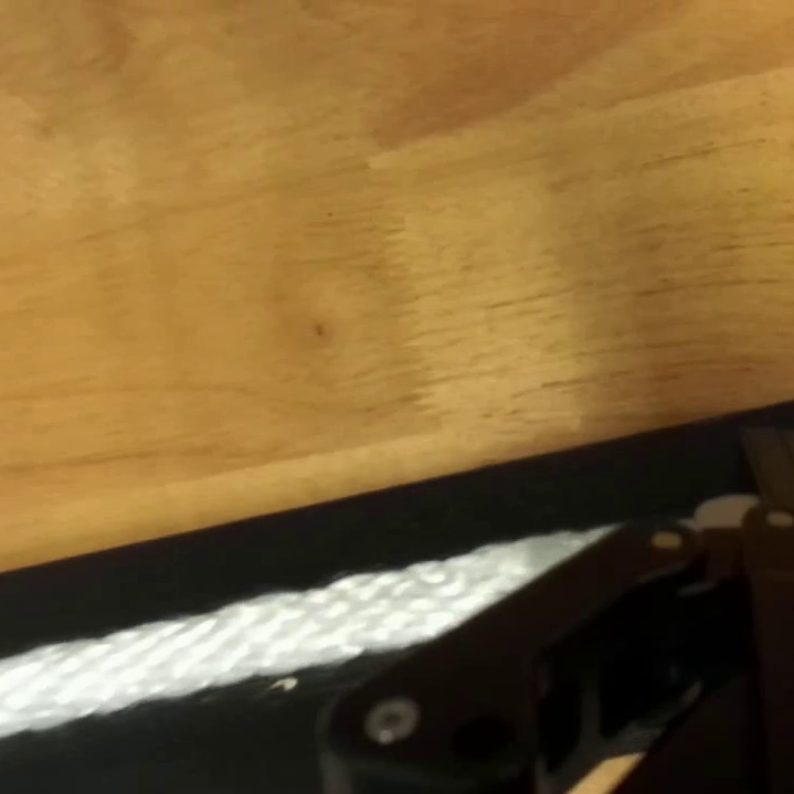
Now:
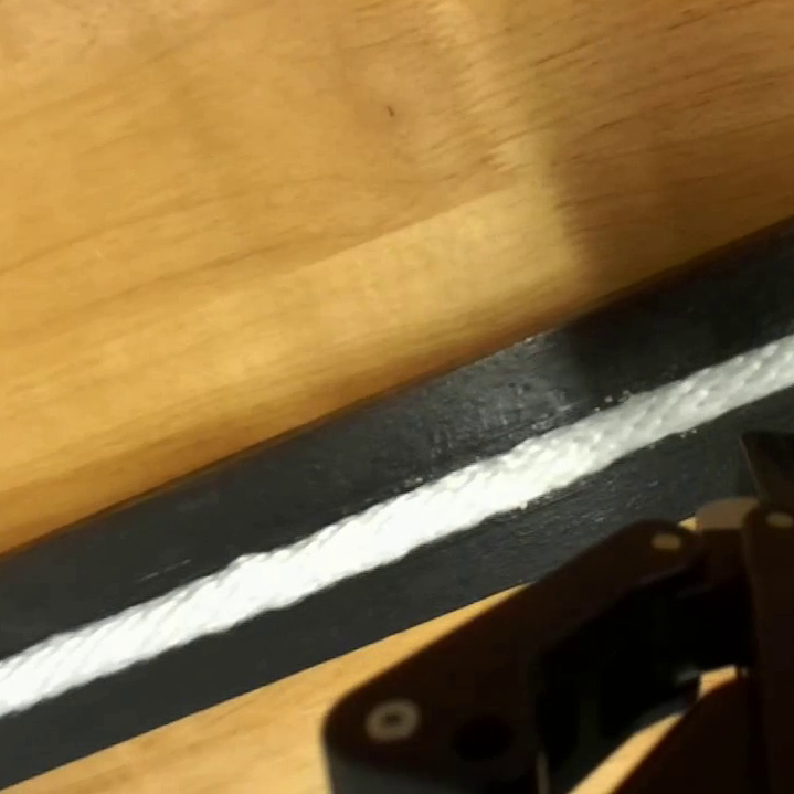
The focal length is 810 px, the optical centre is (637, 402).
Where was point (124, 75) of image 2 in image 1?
[49, 250]
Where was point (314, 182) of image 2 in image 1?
[213, 391]
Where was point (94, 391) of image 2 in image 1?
out of view
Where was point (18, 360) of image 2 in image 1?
out of view
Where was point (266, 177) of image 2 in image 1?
[163, 376]
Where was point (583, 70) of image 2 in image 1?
[539, 321]
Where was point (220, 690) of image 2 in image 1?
out of view
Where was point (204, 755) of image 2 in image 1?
out of view
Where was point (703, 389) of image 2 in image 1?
hidden
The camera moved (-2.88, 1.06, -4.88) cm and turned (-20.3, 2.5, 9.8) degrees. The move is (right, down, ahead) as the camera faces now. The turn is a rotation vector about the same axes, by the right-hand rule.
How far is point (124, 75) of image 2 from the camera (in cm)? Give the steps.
In image 1: (49, 250)
Lens distortion: small
With the camera's turn undone = (49, 250) rotated by (20.3, -2.5, -9.8) degrees = (-130, 37)
Parallax in x = -130 - 124 = -254 px
Pixels from centre = -130 - 637 = -767 px
Depth = (focal length * move right - pixels from centre * move ahead) / parallax = (810 * (-2.88) - (-767) * (-4.88)) / (-254) = (-2332.8 - 3742.96) / (-254) = -6075.76 / (-254) = 23.9 cm
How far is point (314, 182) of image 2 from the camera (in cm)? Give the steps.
In image 1: (213, 391)
Lens distortion: small
With the camera's turn undone = (213, 391) rotated by (20.3, -2.5, -9.8) degrees = (121, 172)
Parallax in x = 121 - 314 = -193 px
Pixels from centre = 121 - 637 = -516 px
Depth = (focal length * move right - pixels from centre * move ahead) / parallax = (810 * (-2.88) - (-516) * (-4.88)) / (-193) = (-2332.8 - 2518.08) / (-193) = -4850.88 / (-193) = 25.1 cm
